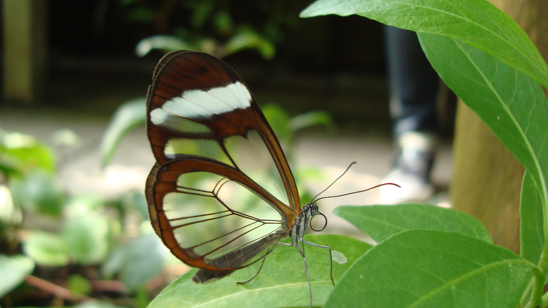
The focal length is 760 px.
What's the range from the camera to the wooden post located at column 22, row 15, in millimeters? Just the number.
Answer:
2271
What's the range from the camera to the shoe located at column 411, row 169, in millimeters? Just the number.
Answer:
1536
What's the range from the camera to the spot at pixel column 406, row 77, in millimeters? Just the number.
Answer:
1445
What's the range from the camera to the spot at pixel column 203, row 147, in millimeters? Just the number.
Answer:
574
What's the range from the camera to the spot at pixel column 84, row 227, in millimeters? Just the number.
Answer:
1156
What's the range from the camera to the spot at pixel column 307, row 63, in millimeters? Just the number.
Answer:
3202
